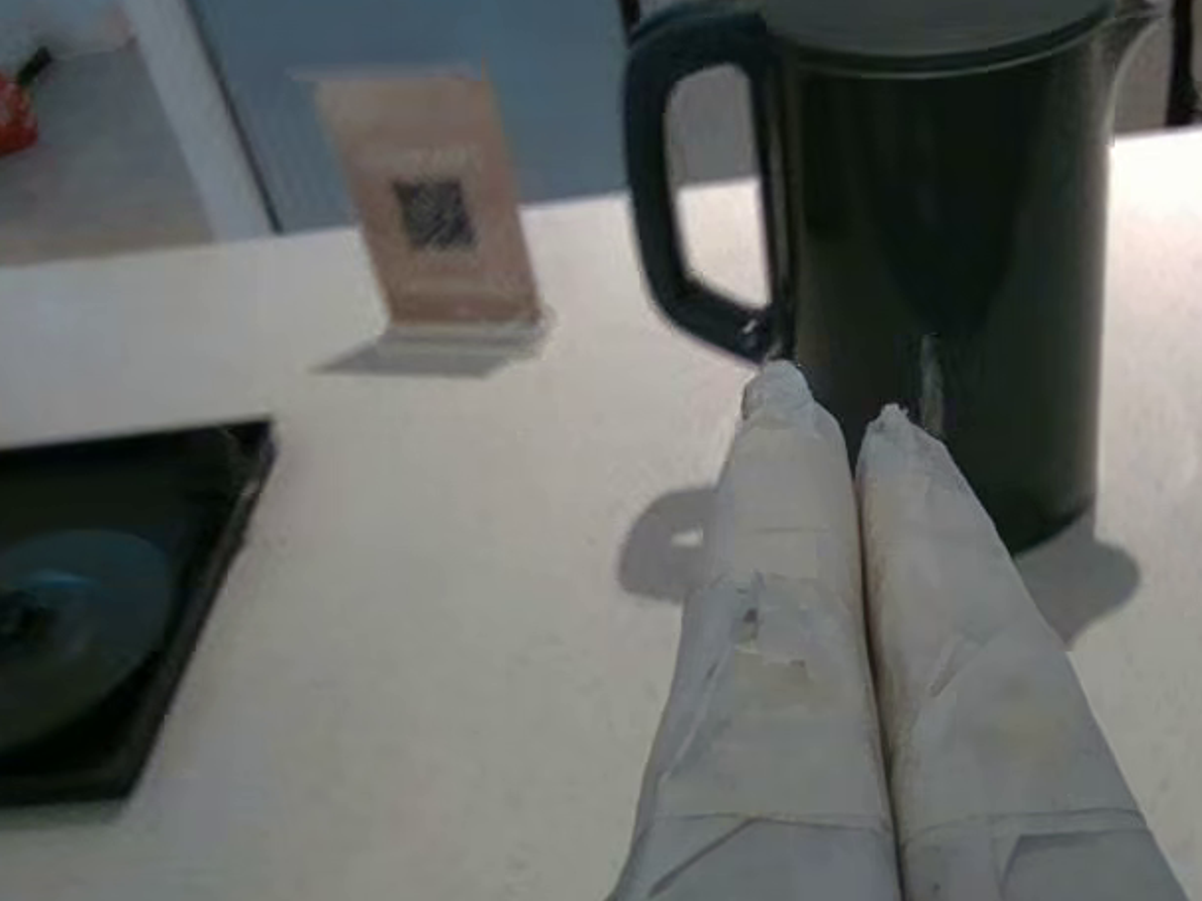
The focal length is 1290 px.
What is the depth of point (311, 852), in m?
0.48
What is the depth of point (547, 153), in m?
2.00
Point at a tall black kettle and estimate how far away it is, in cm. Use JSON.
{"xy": [943, 226], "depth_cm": 45.5}
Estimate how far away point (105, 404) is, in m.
0.73
